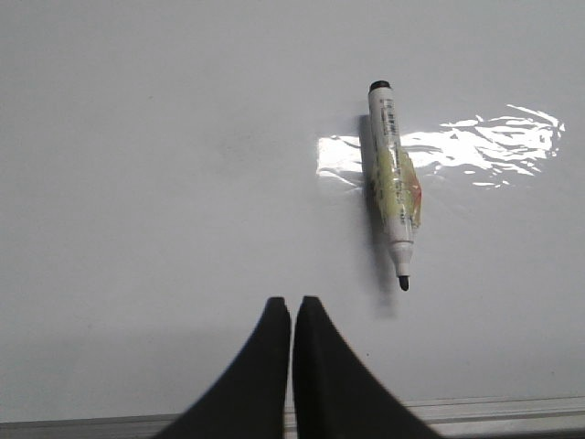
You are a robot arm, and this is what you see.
> Estimate the camera's range to the surface at <515, 180>.
Maybe 11.2 inches.
> what is distance of the surface at <372, 26> to the camera
It's about 12.9 inches away.
> Is the surface at <444, 94> farther from the camera than the surface at <324, 305>? Return a boolean.
True
> depth from camera for the surface at <120, 164>
11.2 inches.
> depth check: the surface at <226, 277> beyond the surface at <367, 401>? Return a boolean.
True
> Based on this photo, what's the distance between the surface at <226, 277> and the surface at <120, 164>?
approx 3.9 inches
> Work out how far the surface at <324, 305> is from the surface at <367, 401>.
Around 7.4 inches.
